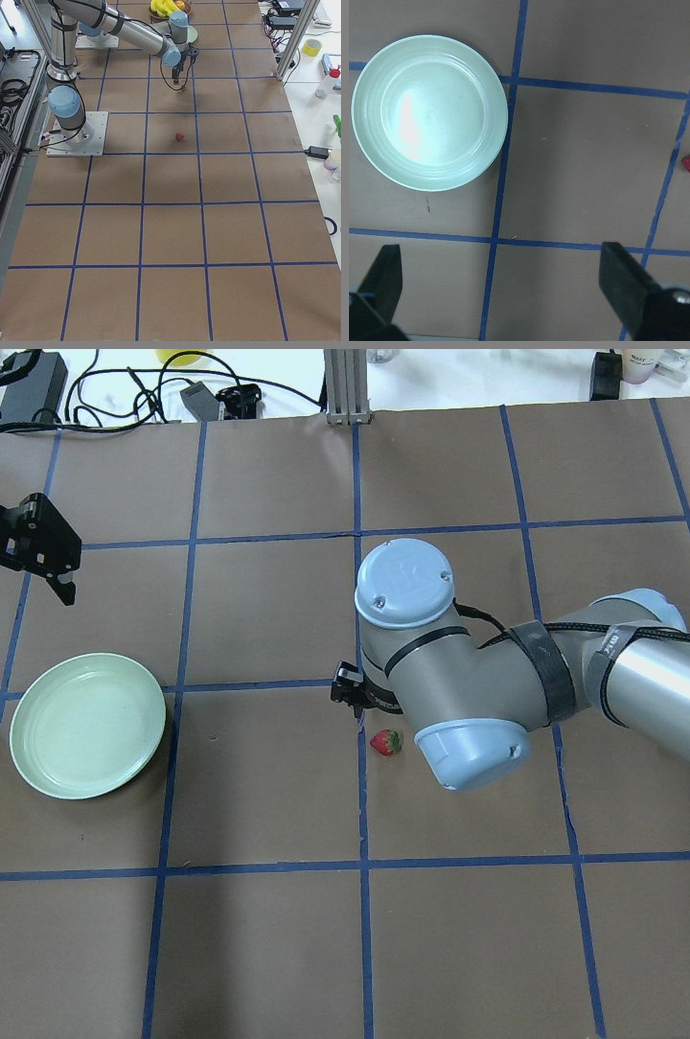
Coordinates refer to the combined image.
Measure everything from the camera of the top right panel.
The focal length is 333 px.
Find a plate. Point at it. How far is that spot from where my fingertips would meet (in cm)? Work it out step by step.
Where the fingertips would meet: at (500, 250), depth ≈ 15.9 cm
Plate: at (429, 113), depth ≈ 44.1 cm
Ahead = object depth - fingertip depth = 44.1 - 15.9 = 28.2 cm
Right of the fingertips ≈ -7.3 cm
Down from the fingertips ≈ -11.3 cm
Distance = √(ahead² + right² + down²) = √(28.2² + (-7.3)² + (-11.3)²) = 31.2 cm
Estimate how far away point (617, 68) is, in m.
0.431
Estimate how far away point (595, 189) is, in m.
0.483
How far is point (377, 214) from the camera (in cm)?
49.1
